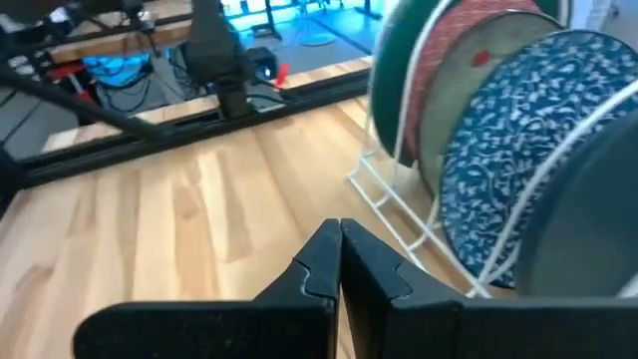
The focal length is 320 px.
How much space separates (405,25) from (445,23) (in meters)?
0.034

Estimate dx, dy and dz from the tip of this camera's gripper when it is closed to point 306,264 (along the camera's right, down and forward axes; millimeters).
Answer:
(-13, 1, -37)

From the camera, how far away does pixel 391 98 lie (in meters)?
0.306

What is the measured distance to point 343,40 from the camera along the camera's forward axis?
3.594 metres

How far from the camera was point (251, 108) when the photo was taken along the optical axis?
578 millimetres

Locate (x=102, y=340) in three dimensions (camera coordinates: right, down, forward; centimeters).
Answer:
(-2.4, 1.8, 3.5)

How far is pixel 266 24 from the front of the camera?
4097 millimetres

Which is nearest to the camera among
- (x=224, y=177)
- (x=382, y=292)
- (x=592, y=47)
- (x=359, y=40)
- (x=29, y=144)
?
(x=382, y=292)

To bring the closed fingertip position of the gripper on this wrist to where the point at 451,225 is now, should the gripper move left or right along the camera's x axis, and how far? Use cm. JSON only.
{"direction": "right", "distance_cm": 7.8}

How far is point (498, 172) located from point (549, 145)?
0.037 m

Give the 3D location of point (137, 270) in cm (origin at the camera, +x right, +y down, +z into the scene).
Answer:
(-20.0, 10.5, 35.6)

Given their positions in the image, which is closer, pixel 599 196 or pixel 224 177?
pixel 599 196

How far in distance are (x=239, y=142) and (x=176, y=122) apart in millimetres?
144

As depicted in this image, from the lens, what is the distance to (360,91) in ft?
2.039

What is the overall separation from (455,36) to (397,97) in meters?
0.069

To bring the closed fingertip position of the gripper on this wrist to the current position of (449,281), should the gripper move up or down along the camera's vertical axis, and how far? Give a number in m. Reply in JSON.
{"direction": "down", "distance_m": 0.080}

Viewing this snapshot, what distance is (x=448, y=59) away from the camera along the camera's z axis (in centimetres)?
25.9

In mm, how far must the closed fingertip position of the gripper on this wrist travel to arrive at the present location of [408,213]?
280

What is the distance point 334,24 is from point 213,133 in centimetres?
400.1

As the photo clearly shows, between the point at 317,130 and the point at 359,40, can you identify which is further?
the point at 359,40

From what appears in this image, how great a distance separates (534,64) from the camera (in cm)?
20.6

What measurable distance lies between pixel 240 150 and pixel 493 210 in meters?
0.400

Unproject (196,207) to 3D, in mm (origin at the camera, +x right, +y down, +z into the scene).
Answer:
(-159, 42, 427)

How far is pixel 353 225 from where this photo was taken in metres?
0.098

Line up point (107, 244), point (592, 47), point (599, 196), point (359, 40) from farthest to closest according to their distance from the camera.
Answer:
1. point (359, 40)
2. point (107, 244)
3. point (592, 47)
4. point (599, 196)

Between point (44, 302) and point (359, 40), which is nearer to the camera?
point (44, 302)

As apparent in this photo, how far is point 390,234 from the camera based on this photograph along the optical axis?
352 mm
